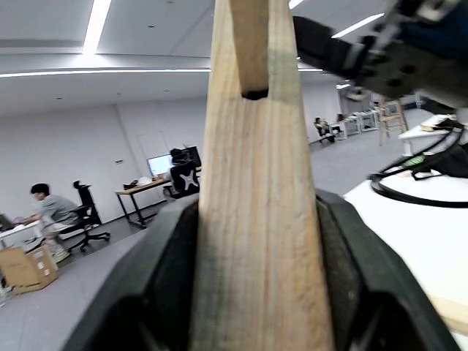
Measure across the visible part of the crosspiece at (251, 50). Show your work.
Actual size ≈ 1.2 cm
Endpoints: (235, 50), (267, 50)
Apparent size = 267 - 235 = 32 px
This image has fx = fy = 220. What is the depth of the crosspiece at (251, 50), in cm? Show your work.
Distance = focal length × actual size / apparent size = 220 × 1.2 / 32 = 8.2 cm
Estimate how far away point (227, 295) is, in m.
0.066
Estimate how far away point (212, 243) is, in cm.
7.2
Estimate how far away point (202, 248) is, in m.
0.071
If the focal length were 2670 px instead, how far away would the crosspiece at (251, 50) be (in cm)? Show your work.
Distance = focal length × actual size / apparent size = 2670 × 1.2 / 32 = 100.1 cm
